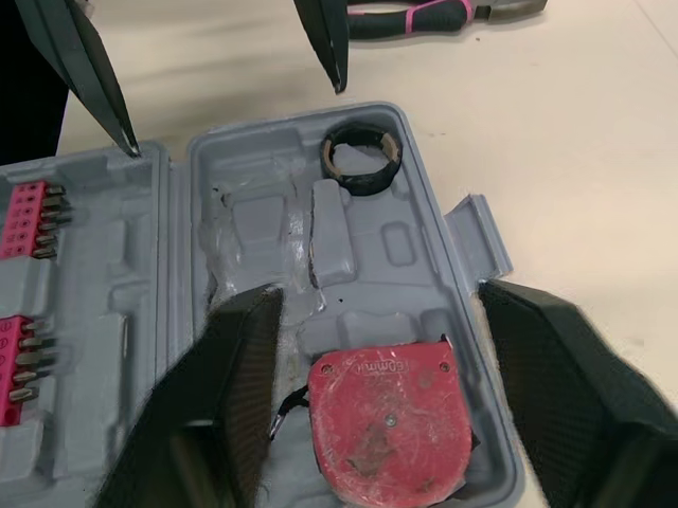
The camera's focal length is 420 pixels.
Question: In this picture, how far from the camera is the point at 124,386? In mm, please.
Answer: approx. 171 mm

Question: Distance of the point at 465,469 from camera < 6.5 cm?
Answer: no

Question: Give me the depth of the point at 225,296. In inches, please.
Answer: approx. 8 in

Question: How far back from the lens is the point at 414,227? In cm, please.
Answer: approx. 20 cm

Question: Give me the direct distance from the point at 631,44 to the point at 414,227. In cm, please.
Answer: approx. 21 cm

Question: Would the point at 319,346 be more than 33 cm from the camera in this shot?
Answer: no

